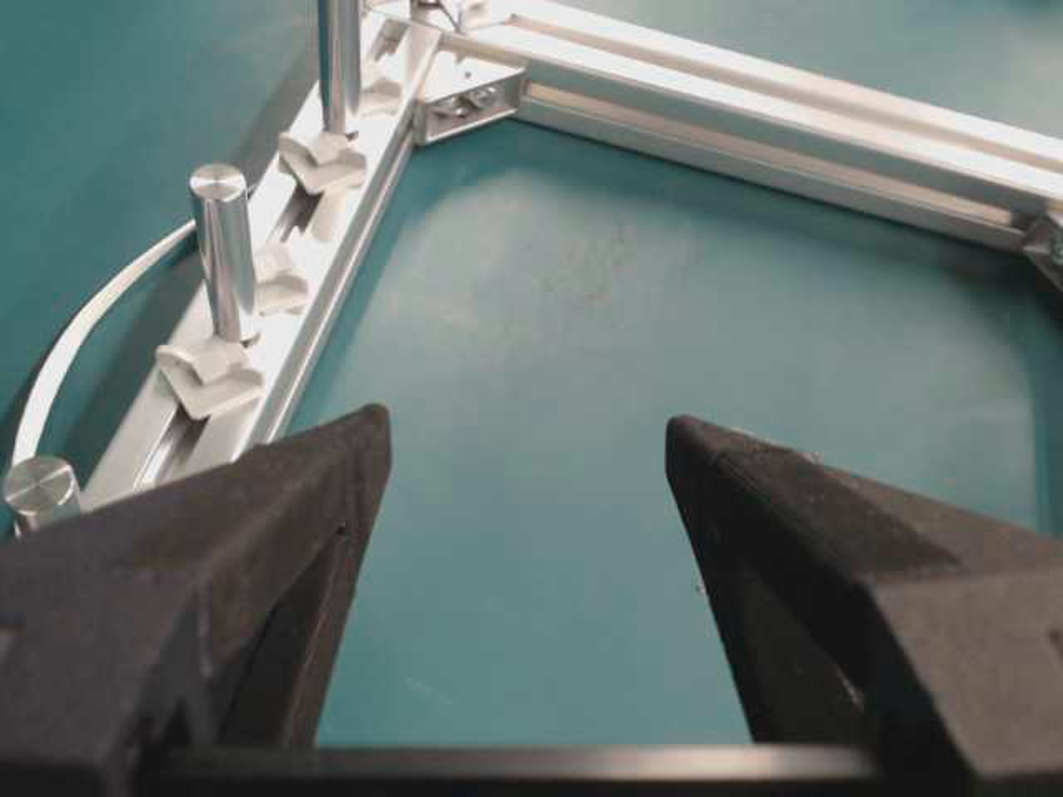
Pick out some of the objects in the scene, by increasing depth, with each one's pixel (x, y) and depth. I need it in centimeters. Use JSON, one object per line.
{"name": "silver metal rod", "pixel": [40, 492], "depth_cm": 18.4}
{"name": "silver metal rod", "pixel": [218, 193], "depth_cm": 22.7}
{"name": "white plastic holder", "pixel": [215, 376], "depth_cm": 25.4}
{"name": "white cable", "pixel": [39, 404], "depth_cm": 27.1}
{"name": "white plastic holder", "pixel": [281, 288], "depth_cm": 27.5}
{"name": "silver metal rod", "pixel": [334, 30], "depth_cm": 28.2}
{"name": "white plastic holder", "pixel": [323, 161], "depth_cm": 29.9}
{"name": "white plastic holder", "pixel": [382, 93], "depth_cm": 32.2}
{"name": "aluminum profile frame", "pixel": [636, 88], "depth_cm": 34.9}

